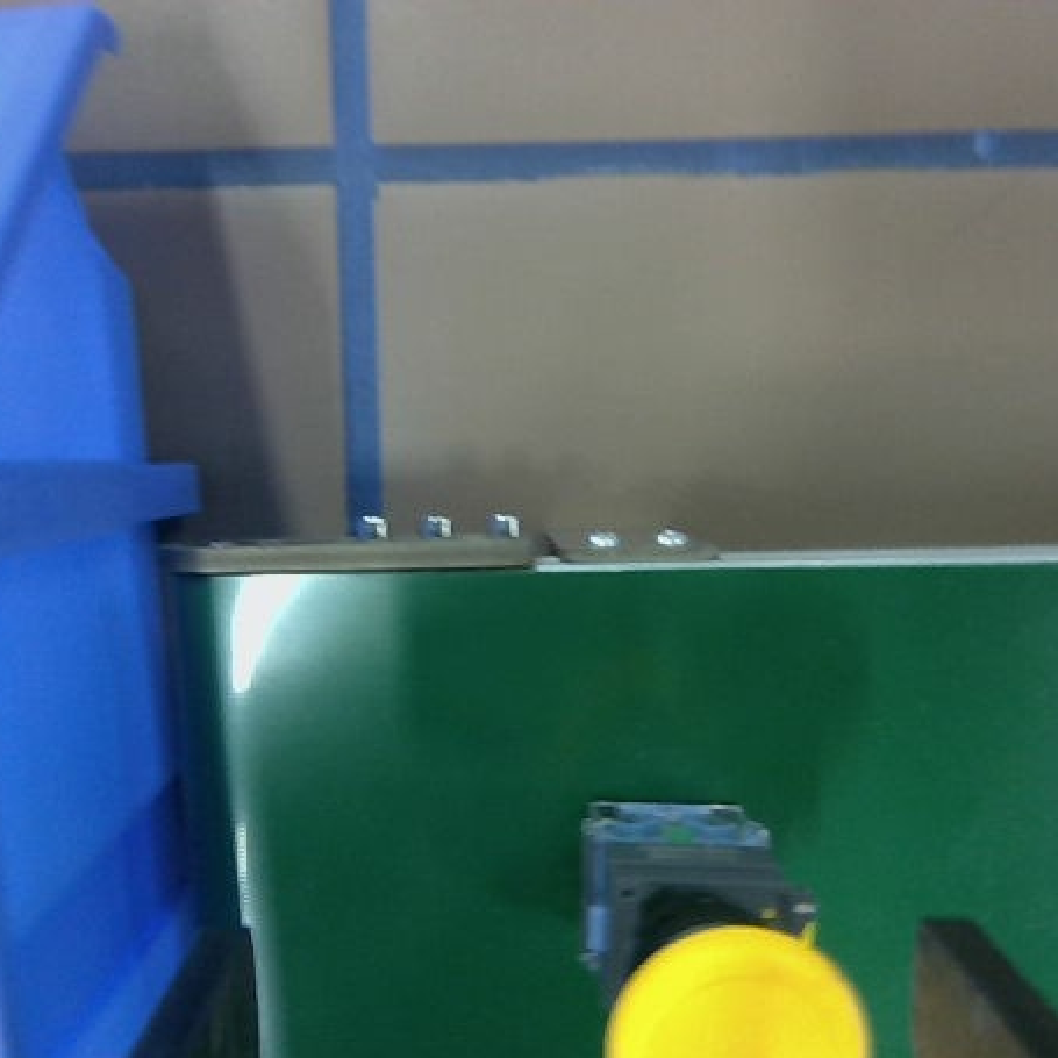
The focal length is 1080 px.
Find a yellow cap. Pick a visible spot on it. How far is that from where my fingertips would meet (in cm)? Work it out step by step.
Where the fingertips would meet: pixel (576, 948), depth ≈ 16.0 cm
Yellow cap: pixel (735, 1021), depth ≈ 16.9 cm
Forward = object depth - fingertip depth = 16.9 - 16.0 = 0.9 cm
Right of the fingertips ≈ 2.6 cm
Down from the fingertips ≈ 1.5 cm
Distance = √(forward² + right² + down²) = √(0.9² + 2.6² + 1.5²) = 3.1 cm
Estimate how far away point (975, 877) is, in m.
0.233
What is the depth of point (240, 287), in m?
0.291
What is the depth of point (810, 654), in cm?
22.9
